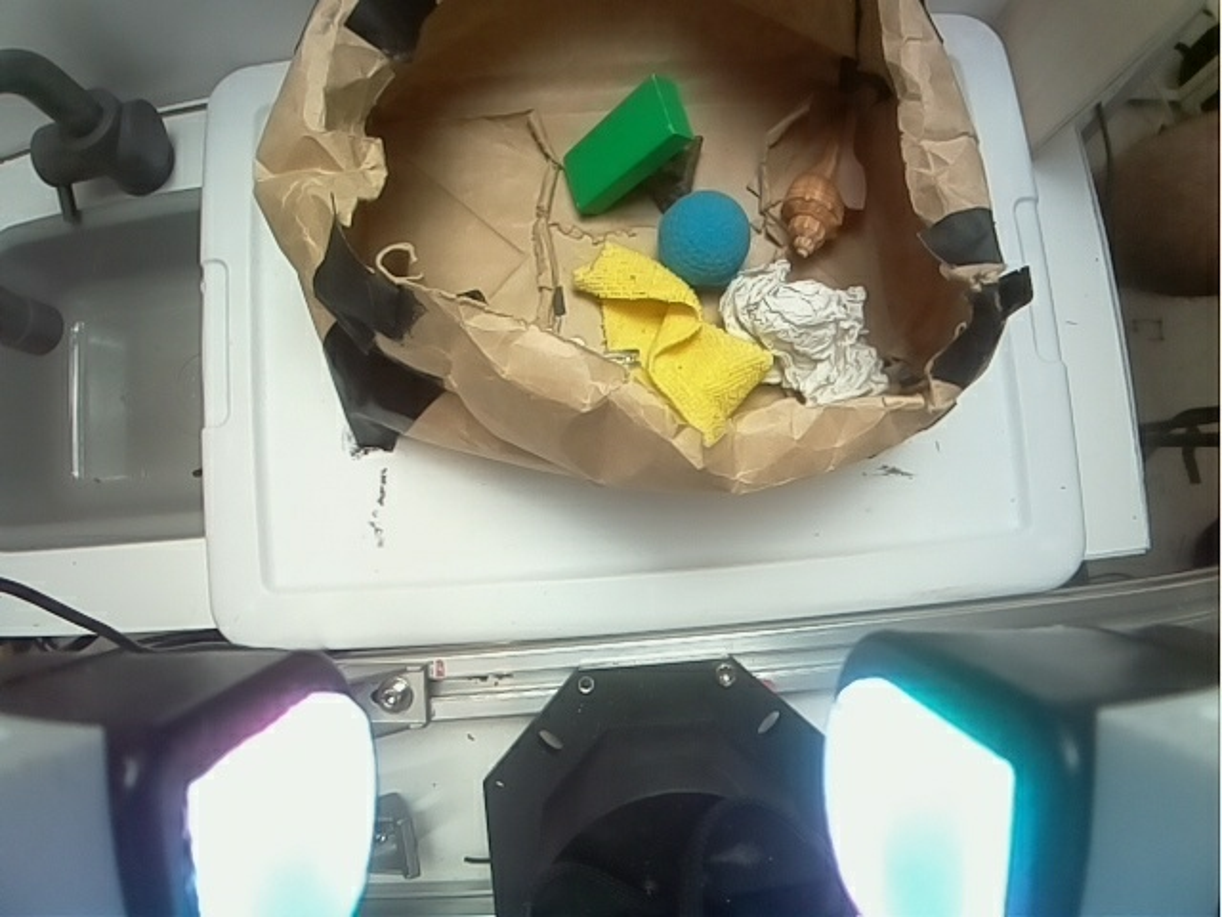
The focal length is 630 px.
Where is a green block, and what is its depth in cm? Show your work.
Pixel: (631, 142)
Edge pixels: (573, 200), (680, 100)
Span in pixels = sqrt((680 - 573)^2 + (200 - 100)^2) = 146 px
Physical span ≈ 6.4 cm
Distance = focal length * physical span / span in pixels = 630 * 6.4 / 146 = 27.6 cm
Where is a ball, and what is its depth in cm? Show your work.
Pixel: (705, 235)
Edge pixels: (678, 276), (732, 198)
Span in pixels = sqrt((732 - 678)^2 + (276 - 198)^2) = 95 px
Physical span ≈ 4.1 cm
Distance = focal length * physical span / span in pixels = 630 * 4.1 / 95 = 27.2 cm
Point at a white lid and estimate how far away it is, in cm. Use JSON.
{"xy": [631, 516], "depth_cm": 28.6}
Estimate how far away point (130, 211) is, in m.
0.311
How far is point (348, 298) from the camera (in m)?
0.196
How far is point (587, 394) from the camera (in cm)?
18.4
